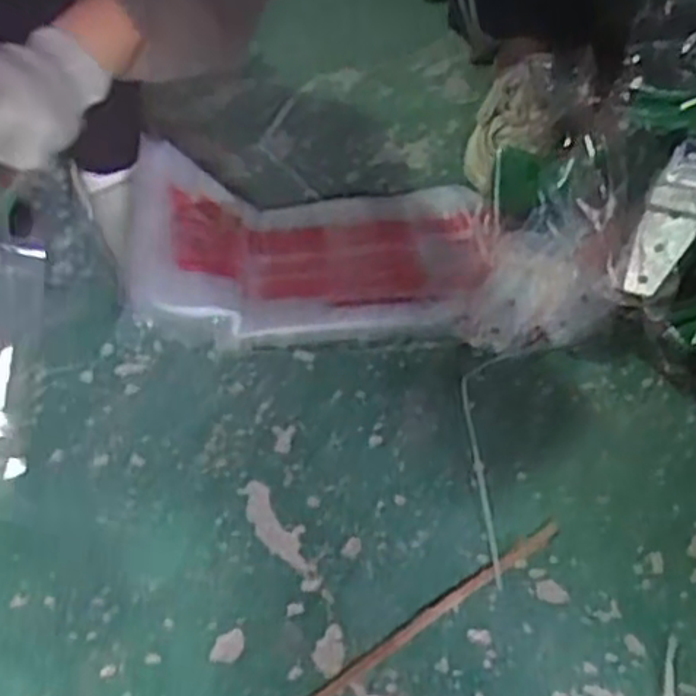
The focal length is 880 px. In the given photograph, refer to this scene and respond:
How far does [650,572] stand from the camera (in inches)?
25.85

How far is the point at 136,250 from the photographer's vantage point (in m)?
0.784

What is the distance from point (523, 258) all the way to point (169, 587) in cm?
44.5

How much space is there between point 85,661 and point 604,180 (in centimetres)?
60.8

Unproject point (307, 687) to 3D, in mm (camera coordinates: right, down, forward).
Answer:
(-28, 232, 591)

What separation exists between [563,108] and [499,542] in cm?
46.0

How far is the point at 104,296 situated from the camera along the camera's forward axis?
0.884m

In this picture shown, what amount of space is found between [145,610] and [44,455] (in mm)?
176

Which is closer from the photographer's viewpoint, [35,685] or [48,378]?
[35,685]

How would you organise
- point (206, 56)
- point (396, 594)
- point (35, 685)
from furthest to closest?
1. point (206, 56)
2. point (396, 594)
3. point (35, 685)

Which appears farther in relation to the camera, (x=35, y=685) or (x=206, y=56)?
(x=206, y=56)

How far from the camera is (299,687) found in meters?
0.590

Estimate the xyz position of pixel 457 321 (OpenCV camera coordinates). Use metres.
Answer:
(0.104, -0.025, 0.838)

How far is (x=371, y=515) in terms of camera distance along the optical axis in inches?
27.21

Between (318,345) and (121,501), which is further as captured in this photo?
(318,345)

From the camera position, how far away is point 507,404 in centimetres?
78.1

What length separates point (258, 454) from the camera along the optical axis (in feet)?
2.411

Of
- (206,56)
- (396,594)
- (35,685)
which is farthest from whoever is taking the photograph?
(206,56)

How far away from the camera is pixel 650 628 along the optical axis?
0.626m

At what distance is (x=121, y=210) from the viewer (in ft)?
2.851

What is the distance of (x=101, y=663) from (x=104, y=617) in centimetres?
3.6

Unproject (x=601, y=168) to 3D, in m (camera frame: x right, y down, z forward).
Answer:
(0.237, -0.167, 0.827)

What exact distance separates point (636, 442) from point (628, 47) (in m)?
0.403
